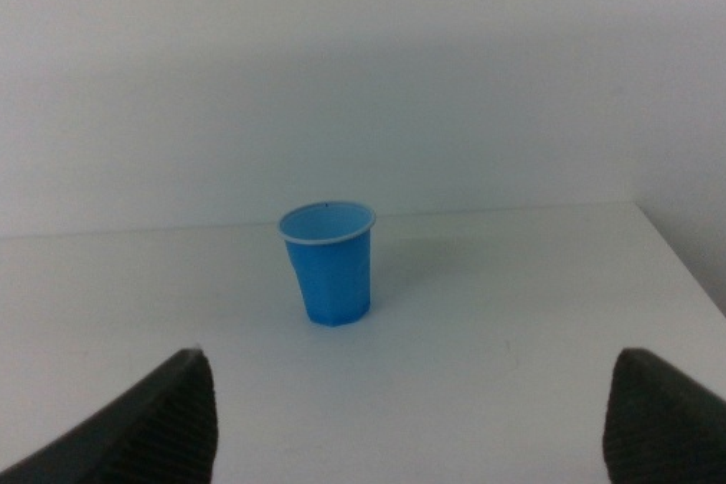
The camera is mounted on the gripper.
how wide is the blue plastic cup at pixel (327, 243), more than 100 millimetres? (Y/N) N
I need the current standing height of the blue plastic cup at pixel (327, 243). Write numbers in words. eighty-one millimetres
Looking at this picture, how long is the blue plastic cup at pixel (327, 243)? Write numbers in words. ninety-three millimetres
